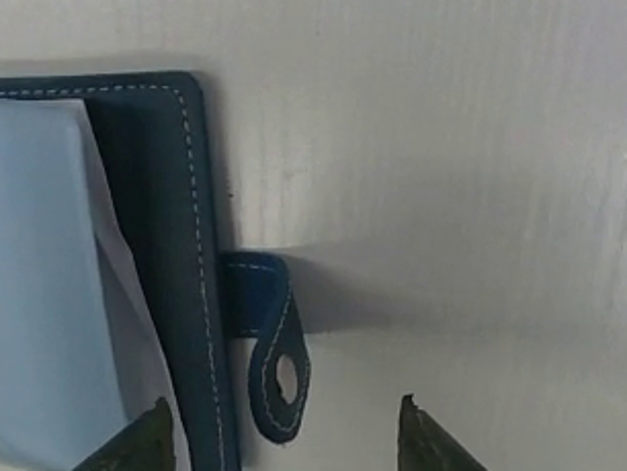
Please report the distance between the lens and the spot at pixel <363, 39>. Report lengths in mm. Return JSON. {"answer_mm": 167}
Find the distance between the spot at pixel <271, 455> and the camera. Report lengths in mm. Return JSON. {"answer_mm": 203}
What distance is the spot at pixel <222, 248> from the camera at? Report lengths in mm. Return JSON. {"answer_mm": 188}
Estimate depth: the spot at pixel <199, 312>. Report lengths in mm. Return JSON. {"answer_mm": 185}
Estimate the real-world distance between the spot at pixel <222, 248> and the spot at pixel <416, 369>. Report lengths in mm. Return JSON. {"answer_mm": 53}
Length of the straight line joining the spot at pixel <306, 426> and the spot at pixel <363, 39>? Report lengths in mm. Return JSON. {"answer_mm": 93}
